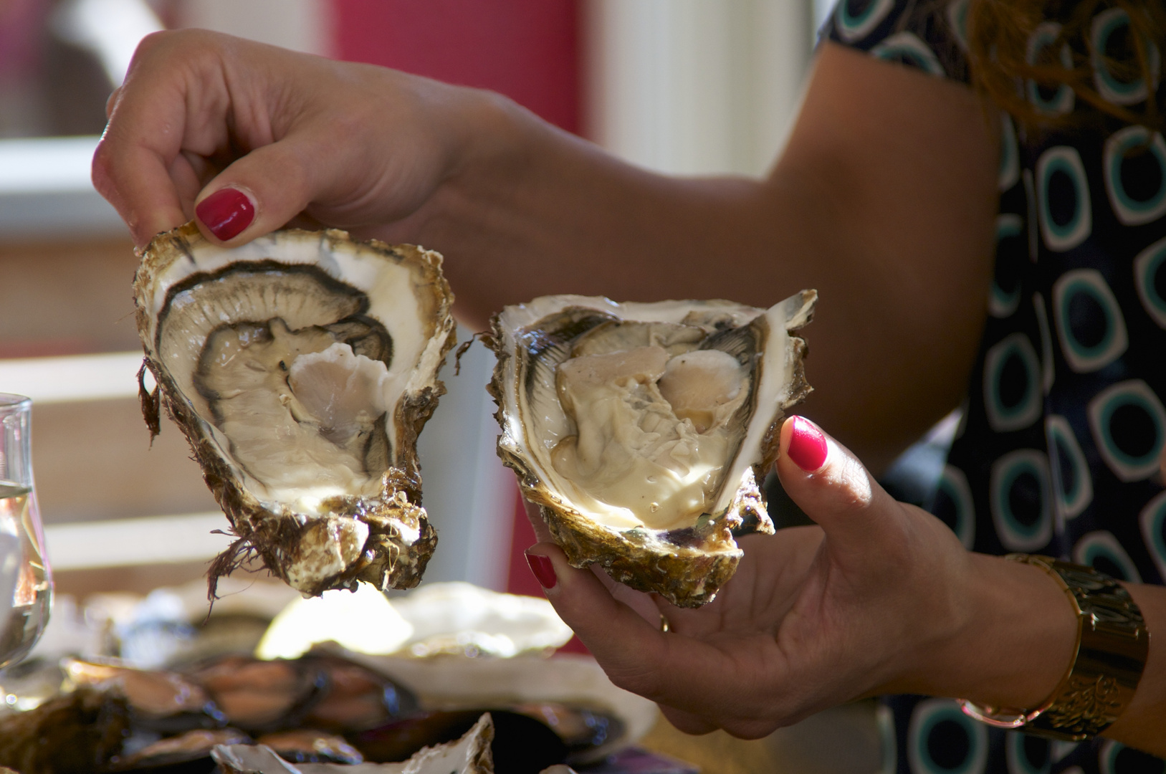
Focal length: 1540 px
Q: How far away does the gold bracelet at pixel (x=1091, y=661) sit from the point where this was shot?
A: Maybe 42.5cm.
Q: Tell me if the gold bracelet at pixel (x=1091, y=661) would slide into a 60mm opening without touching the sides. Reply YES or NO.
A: YES
